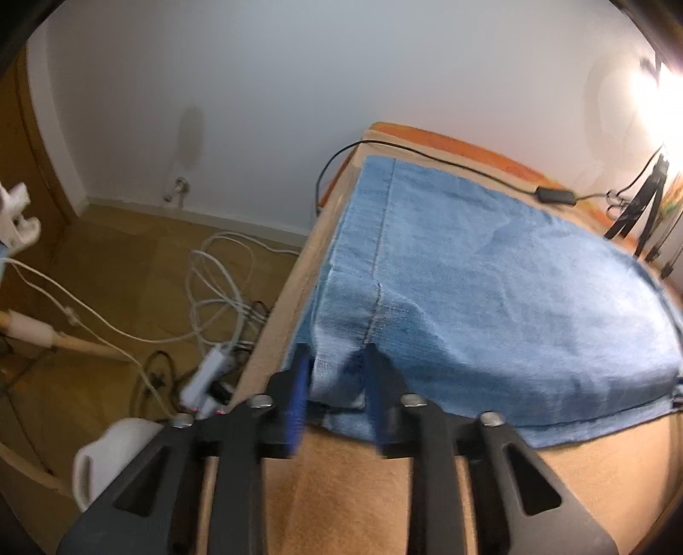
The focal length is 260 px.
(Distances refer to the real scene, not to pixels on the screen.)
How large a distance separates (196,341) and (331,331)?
0.47 metres

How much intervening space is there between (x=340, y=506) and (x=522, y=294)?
0.550ft

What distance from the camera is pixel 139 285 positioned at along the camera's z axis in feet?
1.77

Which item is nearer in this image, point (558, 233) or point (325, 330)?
point (325, 330)

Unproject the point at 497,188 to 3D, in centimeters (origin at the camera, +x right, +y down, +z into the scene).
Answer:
(18.3, -10.8, 24.4)

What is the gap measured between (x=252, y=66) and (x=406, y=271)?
44.6 cm

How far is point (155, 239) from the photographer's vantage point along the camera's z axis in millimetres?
628

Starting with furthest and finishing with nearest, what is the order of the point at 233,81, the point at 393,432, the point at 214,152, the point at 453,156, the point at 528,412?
1. the point at 214,152
2. the point at 233,81
3. the point at 453,156
4. the point at 528,412
5. the point at 393,432

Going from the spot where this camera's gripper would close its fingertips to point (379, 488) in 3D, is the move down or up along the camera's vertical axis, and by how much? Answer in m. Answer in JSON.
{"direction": "down", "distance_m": 0.056}

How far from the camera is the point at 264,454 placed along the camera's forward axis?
0.206 feet

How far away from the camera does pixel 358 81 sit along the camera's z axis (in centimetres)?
31.9

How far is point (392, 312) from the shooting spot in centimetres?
11.6

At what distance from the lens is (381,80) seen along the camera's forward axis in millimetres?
309

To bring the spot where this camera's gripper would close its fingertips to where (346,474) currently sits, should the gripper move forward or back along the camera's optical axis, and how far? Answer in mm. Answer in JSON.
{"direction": "back", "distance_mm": 38}

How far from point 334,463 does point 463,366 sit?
75 mm

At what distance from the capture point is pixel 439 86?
0.29 meters

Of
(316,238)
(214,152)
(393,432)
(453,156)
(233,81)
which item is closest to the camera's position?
(393,432)

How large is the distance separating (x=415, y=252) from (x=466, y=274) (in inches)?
1.47

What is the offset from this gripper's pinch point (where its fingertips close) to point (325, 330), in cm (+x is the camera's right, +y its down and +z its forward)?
(-0.5, -1.4, -1.4)

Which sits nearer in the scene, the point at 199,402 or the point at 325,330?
the point at 325,330

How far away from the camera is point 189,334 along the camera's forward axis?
48.1cm

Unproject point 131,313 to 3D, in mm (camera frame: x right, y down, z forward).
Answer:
(-500, 74, 491)

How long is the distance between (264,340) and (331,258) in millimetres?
62

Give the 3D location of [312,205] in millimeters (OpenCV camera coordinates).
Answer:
(-54, -169, 550)

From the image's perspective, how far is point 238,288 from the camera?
559 mm

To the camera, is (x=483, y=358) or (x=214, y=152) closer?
(x=483, y=358)

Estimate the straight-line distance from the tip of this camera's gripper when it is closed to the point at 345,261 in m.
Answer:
0.05
